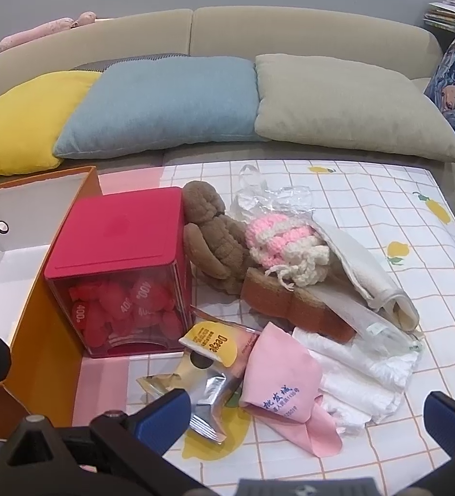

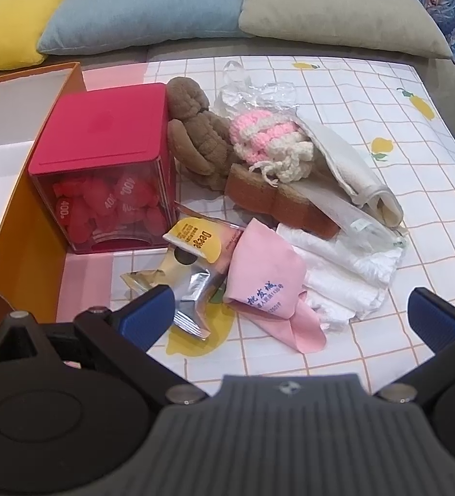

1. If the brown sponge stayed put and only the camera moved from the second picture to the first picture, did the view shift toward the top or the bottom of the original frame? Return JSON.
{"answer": "the top"}
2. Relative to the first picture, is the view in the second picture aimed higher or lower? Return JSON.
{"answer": "lower"}
